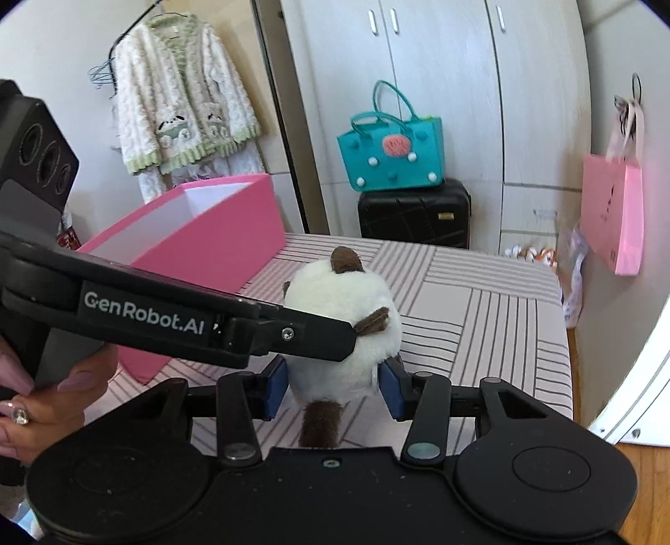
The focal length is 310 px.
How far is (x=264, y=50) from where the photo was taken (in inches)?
27.61

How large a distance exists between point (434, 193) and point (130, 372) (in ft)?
2.799

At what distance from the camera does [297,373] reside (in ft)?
0.477

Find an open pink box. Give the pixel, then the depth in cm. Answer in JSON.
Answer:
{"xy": [210, 235], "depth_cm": 31.1}

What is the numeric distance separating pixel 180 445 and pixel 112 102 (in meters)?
1.668

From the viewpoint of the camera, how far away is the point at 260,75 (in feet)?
3.367

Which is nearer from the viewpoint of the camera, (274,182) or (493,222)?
(493,222)

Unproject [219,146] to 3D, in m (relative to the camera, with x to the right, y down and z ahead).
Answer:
(-0.420, -0.543, 1.031)

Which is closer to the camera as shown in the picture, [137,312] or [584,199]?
[137,312]

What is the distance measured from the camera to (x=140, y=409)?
75 millimetres

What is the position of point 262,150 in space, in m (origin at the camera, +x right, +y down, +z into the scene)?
(-0.300, -0.612, 1.247)

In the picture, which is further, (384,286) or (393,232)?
(393,232)

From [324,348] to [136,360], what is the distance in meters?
0.223

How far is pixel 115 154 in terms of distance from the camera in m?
1.169

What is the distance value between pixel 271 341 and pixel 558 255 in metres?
1.166

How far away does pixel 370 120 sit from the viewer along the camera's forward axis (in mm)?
926

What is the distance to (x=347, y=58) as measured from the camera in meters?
0.821

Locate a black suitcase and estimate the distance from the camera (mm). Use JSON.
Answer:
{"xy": [413, 214], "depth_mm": 865}

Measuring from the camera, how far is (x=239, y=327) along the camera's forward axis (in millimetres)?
87
